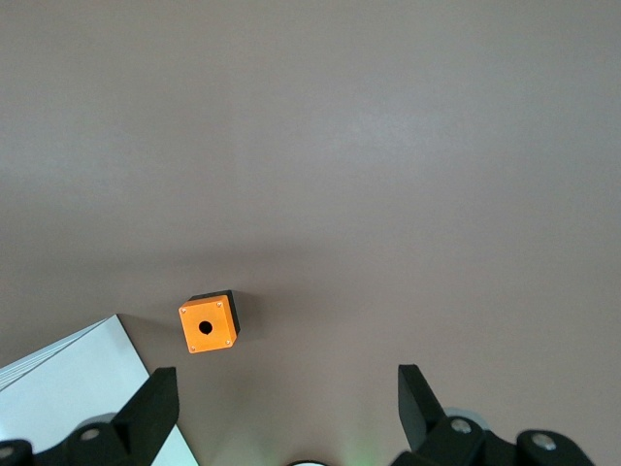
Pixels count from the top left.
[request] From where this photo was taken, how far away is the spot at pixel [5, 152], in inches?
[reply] I'd estimate 24.4 inches.
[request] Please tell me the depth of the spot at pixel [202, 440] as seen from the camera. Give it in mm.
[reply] 692 millimetres, roughly.
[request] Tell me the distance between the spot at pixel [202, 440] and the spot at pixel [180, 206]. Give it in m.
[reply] Looks like 0.435 metres.
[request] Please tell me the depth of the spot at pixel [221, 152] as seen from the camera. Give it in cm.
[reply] The spot at pixel [221, 152] sits about 61.1 centimetres away.
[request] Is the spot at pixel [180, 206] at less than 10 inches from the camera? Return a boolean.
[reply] false
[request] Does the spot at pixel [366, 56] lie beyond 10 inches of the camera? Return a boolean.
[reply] true
